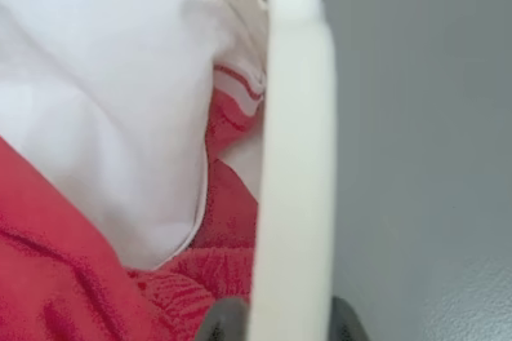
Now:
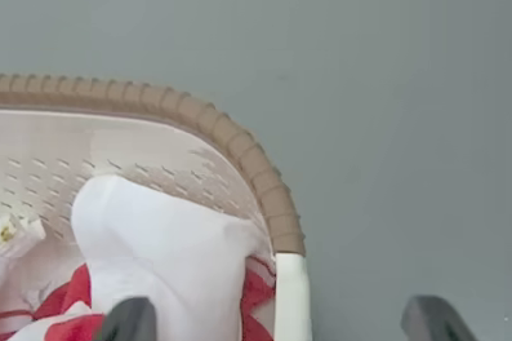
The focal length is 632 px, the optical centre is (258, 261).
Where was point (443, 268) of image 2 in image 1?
[496, 85]
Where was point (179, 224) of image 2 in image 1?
out of view
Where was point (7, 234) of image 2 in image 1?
out of view
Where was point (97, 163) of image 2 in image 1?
out of view
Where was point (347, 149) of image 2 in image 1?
out of view
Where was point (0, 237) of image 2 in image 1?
out of view
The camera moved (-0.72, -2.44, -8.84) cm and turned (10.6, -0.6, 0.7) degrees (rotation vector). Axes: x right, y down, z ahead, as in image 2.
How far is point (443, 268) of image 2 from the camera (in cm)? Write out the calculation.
Same point in image 1: (496, 85)
Lens distortion: small
Without the rotation = (496, 85) rotated by (-10.6, 0.6, -0.7) degrees = (494, 203)
Parallax in y = 203 - 268 = -65 px
Pixels from centre = 203 - 261 = -58 px
Depth = (focal length · move down - pixels from centre · move ahead) / parallax = (632 · (-2.44) - (-58) · (-8.84)) / (-65) = (-1542.08 - 512.72) / (-65) = -2054.8 / (-65) = 31.6 cm
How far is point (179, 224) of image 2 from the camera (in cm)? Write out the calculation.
Same point in image 1: out of view, so can't triangulate
Depth ≈ 28.3 cm
